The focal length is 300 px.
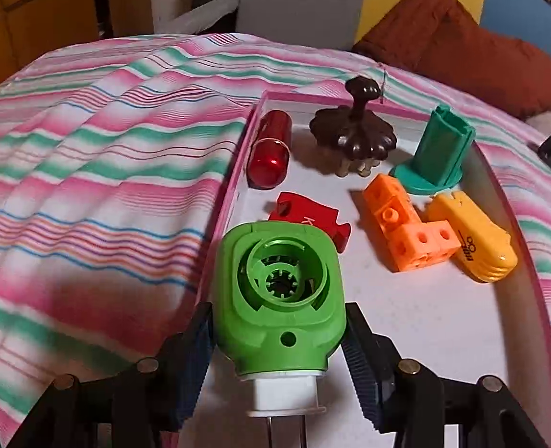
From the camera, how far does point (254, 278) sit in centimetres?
10.3

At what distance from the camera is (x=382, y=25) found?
0.420 metres

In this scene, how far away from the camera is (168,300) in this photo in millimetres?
143

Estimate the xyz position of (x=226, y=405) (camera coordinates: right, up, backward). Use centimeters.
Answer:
(-2.3, -8.3, -11.6)

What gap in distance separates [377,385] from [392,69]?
0.393 meters

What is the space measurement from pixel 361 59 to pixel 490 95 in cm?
27.7

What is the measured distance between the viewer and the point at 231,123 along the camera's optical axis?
0.731 feet

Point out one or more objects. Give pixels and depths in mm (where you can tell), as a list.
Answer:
- green plug [279,293]
- tray [520,240]: 146 mm

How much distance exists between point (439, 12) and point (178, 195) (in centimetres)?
55.8

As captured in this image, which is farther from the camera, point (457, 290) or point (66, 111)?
point (66, 111)

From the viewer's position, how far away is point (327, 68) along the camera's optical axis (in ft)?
1.077

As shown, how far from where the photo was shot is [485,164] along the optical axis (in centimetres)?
19.1

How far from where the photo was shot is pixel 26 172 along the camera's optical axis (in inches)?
8.01

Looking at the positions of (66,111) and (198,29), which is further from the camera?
(198,29)

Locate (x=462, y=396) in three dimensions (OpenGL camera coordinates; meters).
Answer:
(0.054, -0.050, -0.062)

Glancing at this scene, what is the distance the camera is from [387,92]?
298mm

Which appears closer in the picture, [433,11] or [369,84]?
[369,84]

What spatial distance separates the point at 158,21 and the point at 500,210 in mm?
1492
